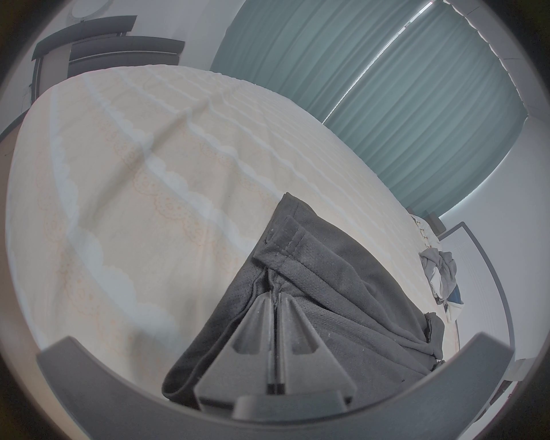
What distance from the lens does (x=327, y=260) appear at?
0.11 metres

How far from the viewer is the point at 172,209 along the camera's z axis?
90 mm

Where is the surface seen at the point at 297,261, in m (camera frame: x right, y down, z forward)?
(0.016, 0.030, 0.103)

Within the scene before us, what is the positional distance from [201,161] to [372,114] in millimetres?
1616

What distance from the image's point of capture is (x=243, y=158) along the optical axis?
0.17 metres

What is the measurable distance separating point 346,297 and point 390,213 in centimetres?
52.2

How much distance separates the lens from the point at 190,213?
0.10m

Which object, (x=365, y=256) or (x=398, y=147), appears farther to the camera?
(x=398, y=147)

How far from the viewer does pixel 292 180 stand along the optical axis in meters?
0.19

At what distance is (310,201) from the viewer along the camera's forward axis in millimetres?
190

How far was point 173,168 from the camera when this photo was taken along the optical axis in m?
0.11

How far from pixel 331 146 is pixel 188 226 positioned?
0.59 metres

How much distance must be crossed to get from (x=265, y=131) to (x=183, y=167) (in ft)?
0.61

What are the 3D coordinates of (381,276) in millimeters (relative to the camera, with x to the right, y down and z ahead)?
(126, 67, 145)

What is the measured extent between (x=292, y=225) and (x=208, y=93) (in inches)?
12.55

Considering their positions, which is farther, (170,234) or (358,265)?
(358,265)

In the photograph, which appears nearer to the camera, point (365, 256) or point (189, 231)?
point (189, 231)

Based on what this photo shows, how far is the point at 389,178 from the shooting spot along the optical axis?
1.28 metres

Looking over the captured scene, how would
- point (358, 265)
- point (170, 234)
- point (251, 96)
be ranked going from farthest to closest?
point (251, 96)
point (358, 265)
point (170, 234)

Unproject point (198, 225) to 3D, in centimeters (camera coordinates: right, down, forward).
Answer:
(-5.2, 0.3, 9.4)

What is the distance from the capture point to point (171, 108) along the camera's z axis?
0.14 m

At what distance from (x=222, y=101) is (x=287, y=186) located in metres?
0.23

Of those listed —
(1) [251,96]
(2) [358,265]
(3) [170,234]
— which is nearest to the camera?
(3) [170,234]
